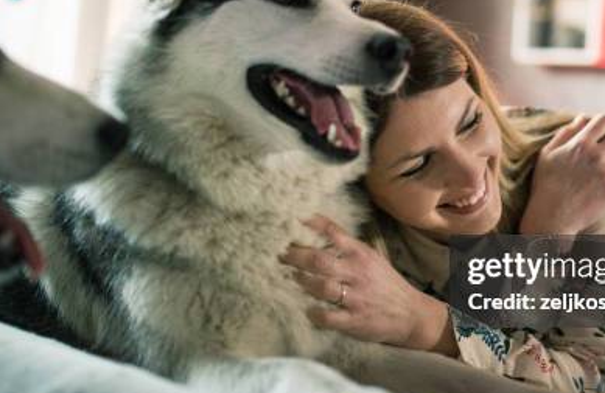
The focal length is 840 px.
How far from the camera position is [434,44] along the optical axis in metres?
1.10

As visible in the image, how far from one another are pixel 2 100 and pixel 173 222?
27cm

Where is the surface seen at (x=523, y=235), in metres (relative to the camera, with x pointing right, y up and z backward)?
(0.31, -0.05, -1.15)

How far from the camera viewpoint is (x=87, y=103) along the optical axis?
0.73 m

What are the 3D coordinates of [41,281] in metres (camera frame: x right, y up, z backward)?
(-0.31, -0.10, -1.02)

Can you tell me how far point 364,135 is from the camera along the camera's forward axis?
103cm

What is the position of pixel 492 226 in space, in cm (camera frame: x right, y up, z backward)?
(25, -4, -111)

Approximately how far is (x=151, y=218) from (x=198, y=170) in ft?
0.24

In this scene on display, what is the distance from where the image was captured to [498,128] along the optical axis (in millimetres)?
1204

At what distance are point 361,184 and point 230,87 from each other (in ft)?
0.86

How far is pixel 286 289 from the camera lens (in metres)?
0.92

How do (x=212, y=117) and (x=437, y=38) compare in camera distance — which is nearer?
(x=212, y=117)

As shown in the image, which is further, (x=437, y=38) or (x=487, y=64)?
(x=487, y=64)

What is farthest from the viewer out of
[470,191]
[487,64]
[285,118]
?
[487,64]

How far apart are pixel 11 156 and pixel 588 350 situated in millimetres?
801

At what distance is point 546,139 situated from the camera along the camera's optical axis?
1.35m

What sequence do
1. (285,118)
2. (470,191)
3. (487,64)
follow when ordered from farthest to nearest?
(487,64) > (470,191) > (285,118)

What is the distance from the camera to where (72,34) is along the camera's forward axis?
8.38 feet

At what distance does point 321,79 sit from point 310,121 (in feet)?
0.15

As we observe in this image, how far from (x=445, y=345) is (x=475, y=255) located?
12cm

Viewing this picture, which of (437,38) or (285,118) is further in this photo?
(437,38)

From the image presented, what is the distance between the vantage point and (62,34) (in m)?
2.55

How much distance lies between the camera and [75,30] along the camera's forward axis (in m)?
2.55
